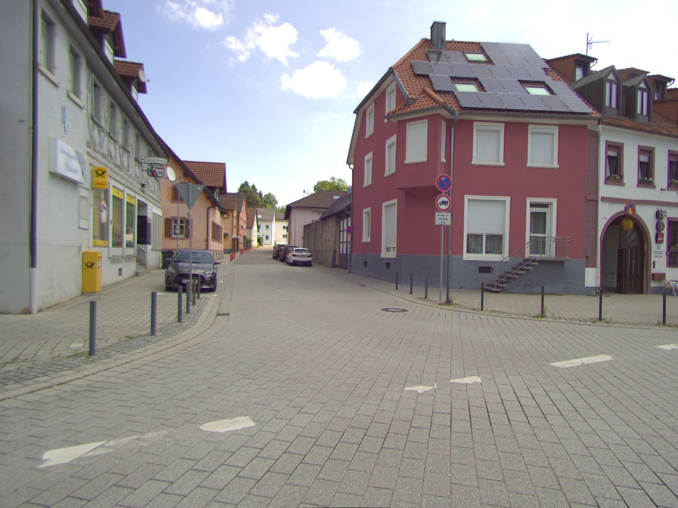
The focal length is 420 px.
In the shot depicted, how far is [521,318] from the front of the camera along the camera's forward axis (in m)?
10.3

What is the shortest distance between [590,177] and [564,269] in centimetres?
433

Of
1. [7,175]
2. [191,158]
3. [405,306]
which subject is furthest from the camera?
[191,158]

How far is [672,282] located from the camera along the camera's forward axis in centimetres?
2068

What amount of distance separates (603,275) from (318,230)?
23.5m

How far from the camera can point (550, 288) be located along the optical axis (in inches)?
702

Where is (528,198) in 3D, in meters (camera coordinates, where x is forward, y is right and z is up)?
(18.95, 8.74, 2.44)

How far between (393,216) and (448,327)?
12.4 metres

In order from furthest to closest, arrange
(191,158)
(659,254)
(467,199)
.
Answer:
(191,158) → (659,254) → (467,199)

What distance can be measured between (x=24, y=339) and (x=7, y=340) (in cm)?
21

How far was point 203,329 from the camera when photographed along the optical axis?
324 inches

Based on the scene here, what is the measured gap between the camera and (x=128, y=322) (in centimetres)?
848

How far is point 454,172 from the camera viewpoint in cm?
1866

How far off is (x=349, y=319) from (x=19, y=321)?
6538 mm

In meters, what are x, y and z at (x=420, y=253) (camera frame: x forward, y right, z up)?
(19.23, 3.76, 0.03)

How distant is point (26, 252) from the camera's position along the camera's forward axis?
9.57 metres

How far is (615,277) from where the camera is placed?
21.1m

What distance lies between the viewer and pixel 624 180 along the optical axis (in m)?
20.0

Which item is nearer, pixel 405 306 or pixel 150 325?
pixel 150 325

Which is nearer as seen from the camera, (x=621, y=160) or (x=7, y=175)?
(x=7, y=175)

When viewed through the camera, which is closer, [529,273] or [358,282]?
[529,273]

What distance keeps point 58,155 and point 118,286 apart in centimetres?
534

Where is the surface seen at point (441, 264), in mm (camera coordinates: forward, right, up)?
(18641, 4606, -462)
